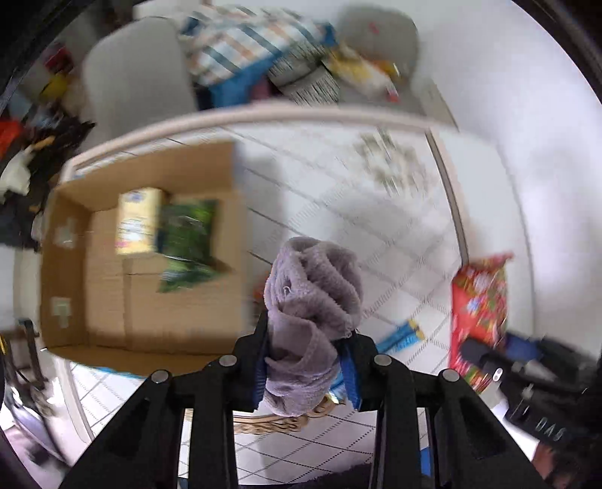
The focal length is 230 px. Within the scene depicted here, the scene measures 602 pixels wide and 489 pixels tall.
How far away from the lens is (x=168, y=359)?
0.807 ft

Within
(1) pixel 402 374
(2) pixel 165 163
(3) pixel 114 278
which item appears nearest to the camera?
(1) pixel 402 374

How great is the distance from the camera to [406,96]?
2.603 ft

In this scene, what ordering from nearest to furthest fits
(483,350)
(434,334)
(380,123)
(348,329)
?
1. (348,329)
2. (483,350)
3. (434,334)
4. (380,123)

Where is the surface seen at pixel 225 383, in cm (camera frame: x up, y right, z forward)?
(-4.4, -2.7, 6.8)

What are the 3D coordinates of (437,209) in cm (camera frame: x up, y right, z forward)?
(8.5, 24.8, 36.7)

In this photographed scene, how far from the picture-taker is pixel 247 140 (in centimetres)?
34.7

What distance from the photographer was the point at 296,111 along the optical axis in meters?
0.366

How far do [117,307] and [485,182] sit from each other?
781 mm

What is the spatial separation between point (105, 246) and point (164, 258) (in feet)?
0.430

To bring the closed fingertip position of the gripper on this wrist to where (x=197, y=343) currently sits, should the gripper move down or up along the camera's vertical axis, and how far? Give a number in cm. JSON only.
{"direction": "down", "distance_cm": 8.7}

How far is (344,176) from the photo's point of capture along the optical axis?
0.354m

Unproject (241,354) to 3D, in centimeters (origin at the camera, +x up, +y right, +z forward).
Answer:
(-4.0, -2.5, 8.7)

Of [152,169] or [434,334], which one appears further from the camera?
[434,334]

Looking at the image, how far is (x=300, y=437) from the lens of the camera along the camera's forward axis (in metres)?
0.275

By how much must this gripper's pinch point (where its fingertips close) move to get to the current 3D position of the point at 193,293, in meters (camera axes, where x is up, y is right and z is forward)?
(-0.018, -0.151, 0.160)

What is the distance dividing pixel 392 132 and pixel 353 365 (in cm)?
44.6

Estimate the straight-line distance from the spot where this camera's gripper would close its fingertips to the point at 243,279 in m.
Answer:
0.188

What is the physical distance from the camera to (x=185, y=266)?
0.254 metres

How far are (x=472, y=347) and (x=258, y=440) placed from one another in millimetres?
320

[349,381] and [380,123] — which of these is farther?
[380,123]

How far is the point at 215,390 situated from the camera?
6.1cm

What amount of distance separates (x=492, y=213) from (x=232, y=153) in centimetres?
53.8

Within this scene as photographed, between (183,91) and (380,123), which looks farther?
(183,91)

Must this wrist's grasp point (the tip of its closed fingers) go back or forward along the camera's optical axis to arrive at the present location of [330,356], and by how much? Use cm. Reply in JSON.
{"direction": "back", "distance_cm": 3.6}

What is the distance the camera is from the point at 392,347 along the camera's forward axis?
1.027 feet

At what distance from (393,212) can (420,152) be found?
0.537 feet
